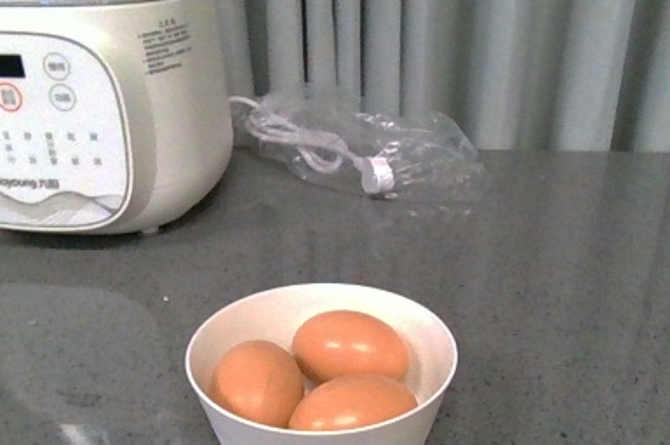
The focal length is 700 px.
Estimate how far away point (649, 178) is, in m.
0.635
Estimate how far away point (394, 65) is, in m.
0.682
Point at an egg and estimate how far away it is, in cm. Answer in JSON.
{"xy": [355, 400], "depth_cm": 27.9}
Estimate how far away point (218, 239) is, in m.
0.526
